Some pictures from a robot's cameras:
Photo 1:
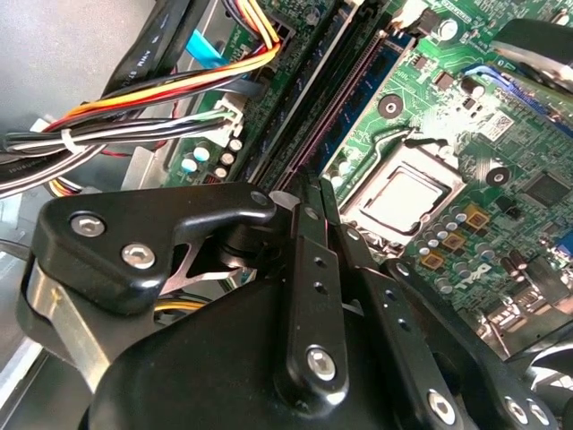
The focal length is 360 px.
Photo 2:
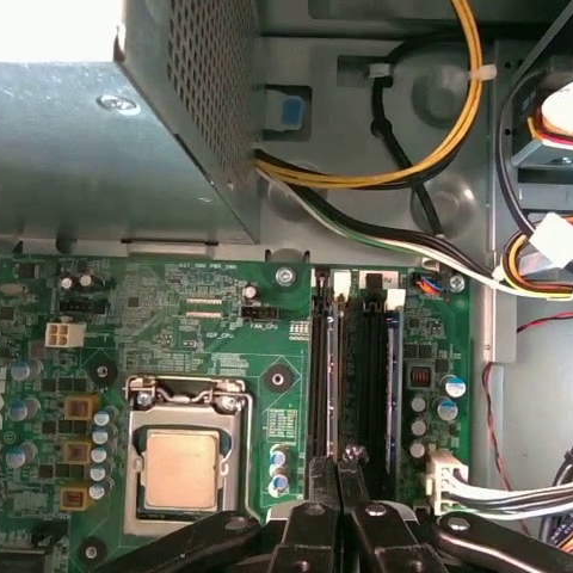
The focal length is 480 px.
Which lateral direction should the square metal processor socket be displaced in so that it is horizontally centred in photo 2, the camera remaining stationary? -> right
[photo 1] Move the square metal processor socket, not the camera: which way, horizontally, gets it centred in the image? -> left
